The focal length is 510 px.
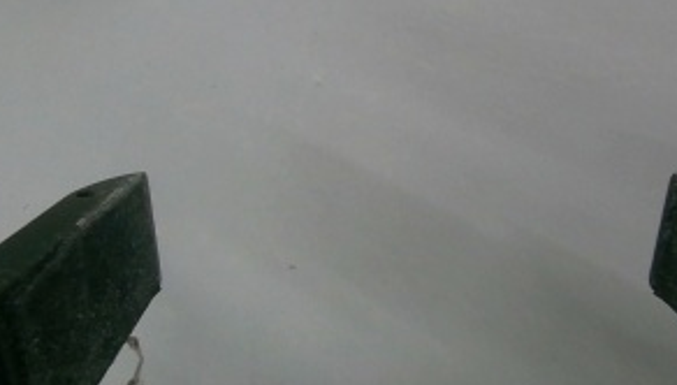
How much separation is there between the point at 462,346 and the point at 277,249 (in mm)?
53

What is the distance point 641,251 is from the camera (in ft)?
0.381

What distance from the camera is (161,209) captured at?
15.0cm

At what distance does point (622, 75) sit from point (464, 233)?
0.199 ft

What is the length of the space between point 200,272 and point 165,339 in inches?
0.75

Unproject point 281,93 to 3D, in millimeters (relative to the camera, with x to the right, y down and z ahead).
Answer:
(-17, -30, 152)

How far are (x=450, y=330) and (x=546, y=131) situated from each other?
5.7cm

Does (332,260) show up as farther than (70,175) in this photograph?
No

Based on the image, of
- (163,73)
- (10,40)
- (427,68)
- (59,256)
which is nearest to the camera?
(59,256)

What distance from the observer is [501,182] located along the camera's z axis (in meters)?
0.129

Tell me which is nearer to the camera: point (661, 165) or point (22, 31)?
point (661, 165)

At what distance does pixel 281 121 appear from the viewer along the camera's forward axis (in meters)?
0.149

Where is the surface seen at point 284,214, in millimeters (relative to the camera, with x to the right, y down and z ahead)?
(-15, 6, 140)

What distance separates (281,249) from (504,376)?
0.063 meters

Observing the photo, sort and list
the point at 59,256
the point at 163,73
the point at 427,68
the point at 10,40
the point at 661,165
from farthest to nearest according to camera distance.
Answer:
the point at 10,40 > the point at 163,73 > the point at 427,68 > the point at 661,165 > the point at 59,256

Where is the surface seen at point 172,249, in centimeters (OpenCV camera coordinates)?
(-4.6, 1.6, 14.5)

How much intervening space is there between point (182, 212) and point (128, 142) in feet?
0.104

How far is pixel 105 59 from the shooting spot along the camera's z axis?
17.3 centimetres

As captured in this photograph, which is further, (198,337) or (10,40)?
(10,40)

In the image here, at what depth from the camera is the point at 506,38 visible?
0.141 meters

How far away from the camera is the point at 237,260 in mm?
139

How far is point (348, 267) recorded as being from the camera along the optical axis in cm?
13.2

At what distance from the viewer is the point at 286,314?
132 mm
